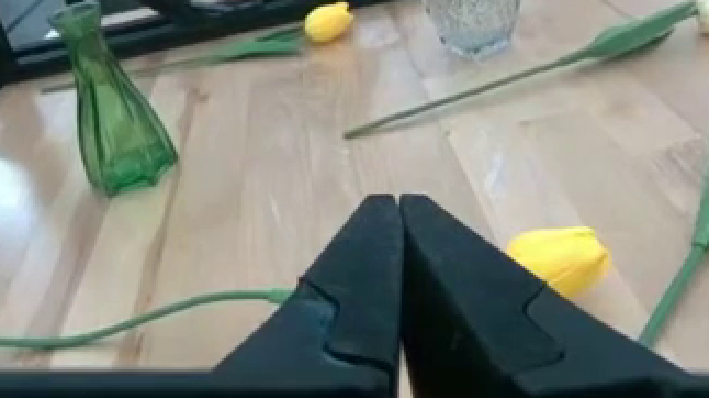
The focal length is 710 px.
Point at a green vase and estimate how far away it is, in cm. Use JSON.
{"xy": [124, 141], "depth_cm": 49.5}
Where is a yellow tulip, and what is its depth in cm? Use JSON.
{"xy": [563, 256], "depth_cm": 30.4}
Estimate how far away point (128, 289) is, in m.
0.398
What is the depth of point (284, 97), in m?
0.591
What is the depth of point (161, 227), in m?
0.448
